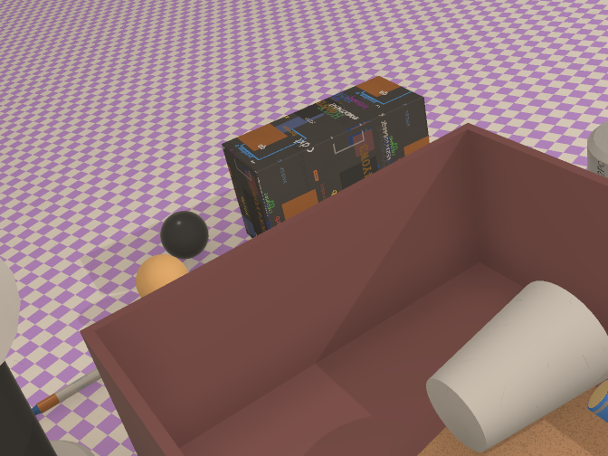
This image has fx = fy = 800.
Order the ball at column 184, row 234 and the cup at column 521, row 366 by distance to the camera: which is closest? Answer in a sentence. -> Between the cup at column 521, row 366 and the ball at column 184, row 234, the nearer to the camera turns out to be the cup.
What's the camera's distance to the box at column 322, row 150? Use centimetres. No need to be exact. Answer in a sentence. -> The z-distance from the camera to the box at column 322, row 150 is 64 centimeters.
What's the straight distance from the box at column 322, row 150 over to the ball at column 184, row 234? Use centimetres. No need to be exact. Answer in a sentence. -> Measured point to point, the box at column 322, row 150 and the ball at column 184, row 234 are 14 centimeters apart.
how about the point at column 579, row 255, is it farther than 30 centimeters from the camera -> Yes.
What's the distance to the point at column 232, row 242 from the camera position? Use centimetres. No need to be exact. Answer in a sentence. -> Measured from the camera, the point at column 232, row 242 is 72 centimeters away.
